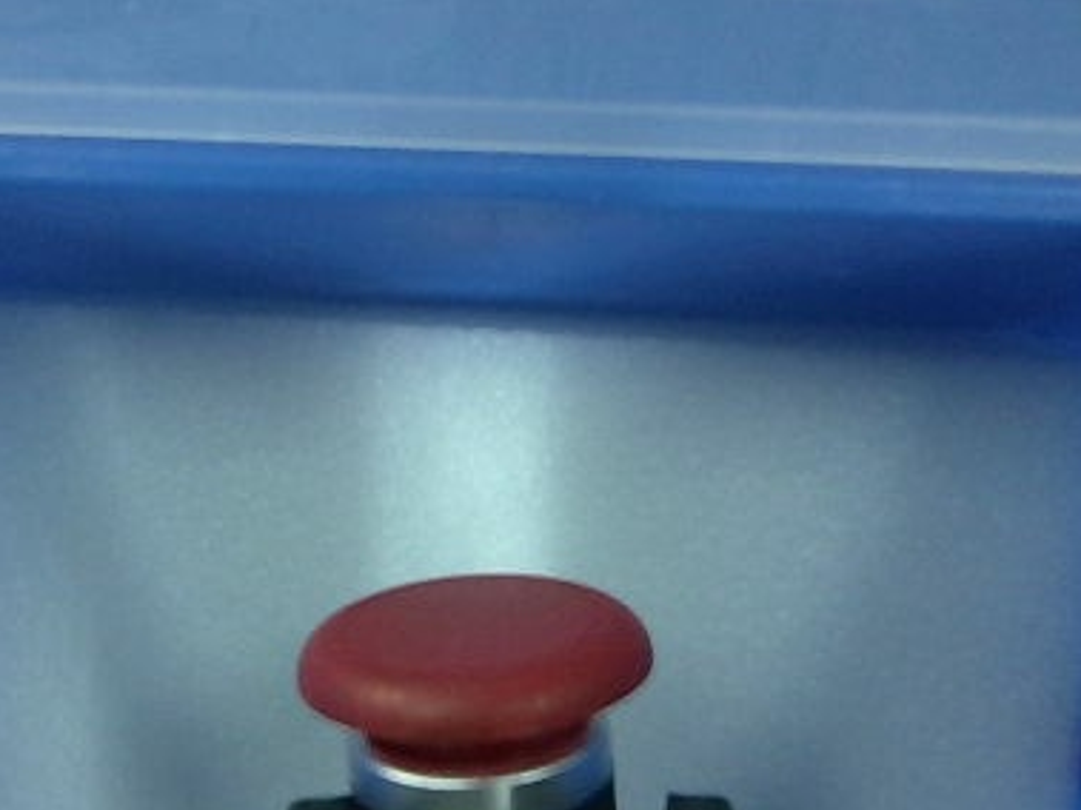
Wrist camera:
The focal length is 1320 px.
At full length, the red button measures close to 38 millimeters.
The distance from the camera to the red button comes out to 141 millimeters.
